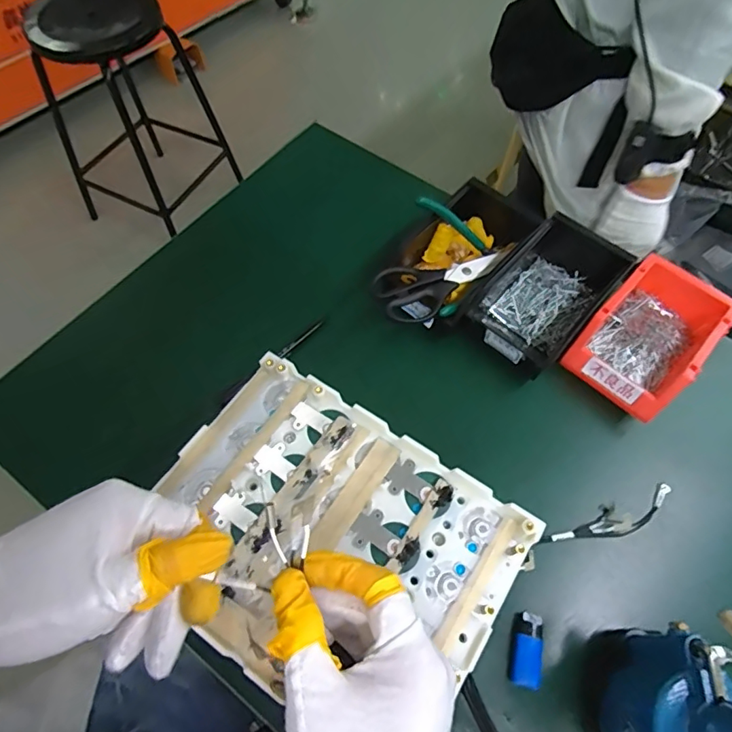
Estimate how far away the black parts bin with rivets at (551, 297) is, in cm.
57.2
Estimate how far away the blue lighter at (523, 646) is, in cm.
43.1
